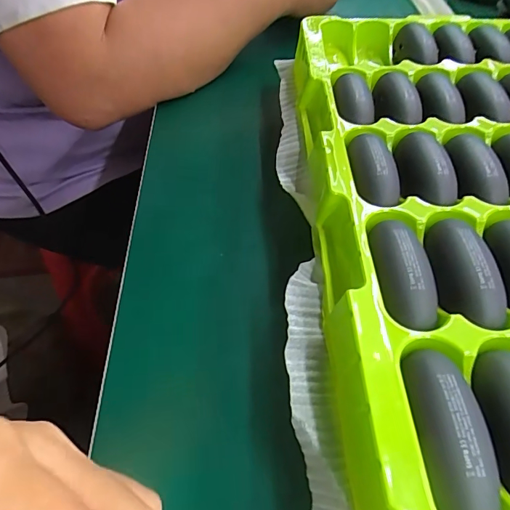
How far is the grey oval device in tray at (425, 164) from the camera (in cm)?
24.6
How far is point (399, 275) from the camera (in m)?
0.193
